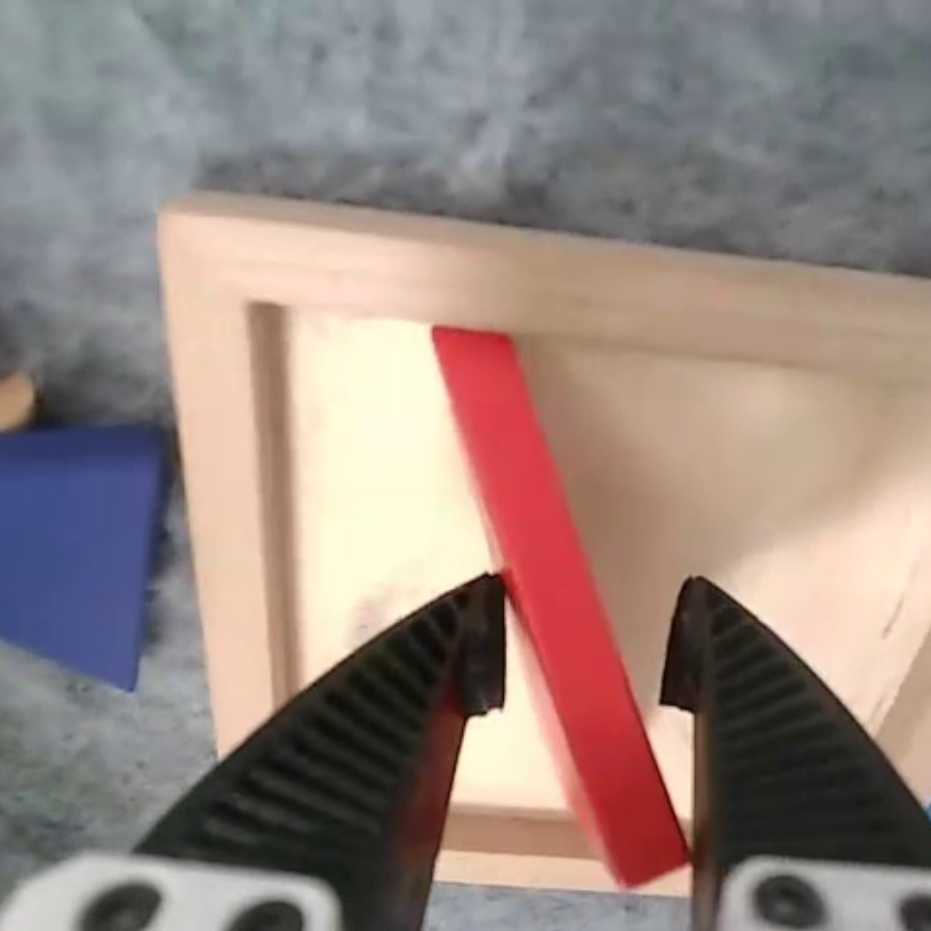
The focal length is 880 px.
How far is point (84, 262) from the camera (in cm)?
11.5
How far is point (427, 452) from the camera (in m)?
0.13
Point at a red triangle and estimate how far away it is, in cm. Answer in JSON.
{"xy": [518, 466], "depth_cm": 10.9}
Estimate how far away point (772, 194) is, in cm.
10.8
